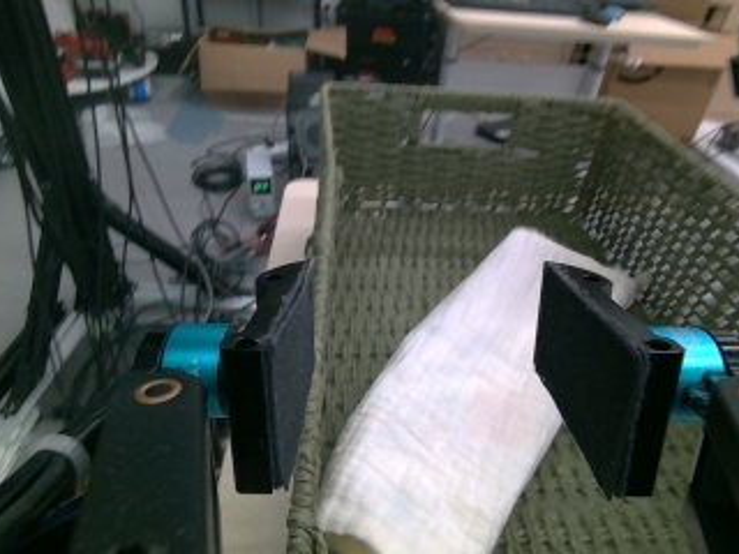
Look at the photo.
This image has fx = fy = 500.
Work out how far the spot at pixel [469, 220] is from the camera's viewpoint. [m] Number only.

0.476

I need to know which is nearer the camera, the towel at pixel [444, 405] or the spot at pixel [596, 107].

towel at pixel [444, 405]

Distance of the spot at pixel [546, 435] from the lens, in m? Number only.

0.269

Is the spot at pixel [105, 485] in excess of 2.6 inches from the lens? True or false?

False.

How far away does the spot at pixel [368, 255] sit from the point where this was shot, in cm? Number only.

42.3

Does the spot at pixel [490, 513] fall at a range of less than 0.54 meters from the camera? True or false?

True.

